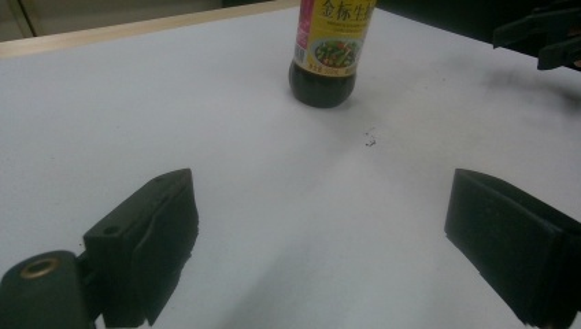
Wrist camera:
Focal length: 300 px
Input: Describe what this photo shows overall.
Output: A dark bottle with a yellow label stands on a white tabletop, with its top cut off by the edge of the photo. Two black gripper fingers reach in from the lower left and lower right. Another dark object pokes in at the upper right, and a wooden edge runs along the back on the left.
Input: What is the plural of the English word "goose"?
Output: Geese
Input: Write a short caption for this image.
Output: Gripper facing a bottle on a white table
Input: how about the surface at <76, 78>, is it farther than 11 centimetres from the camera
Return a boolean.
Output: True
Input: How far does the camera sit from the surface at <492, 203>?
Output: About 7.5 centimetres.
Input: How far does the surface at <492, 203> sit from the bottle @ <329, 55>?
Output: About 20.1 centimetres.
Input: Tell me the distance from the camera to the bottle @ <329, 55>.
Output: About 24.8 centimetres.
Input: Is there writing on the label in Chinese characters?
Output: Yes, there is.
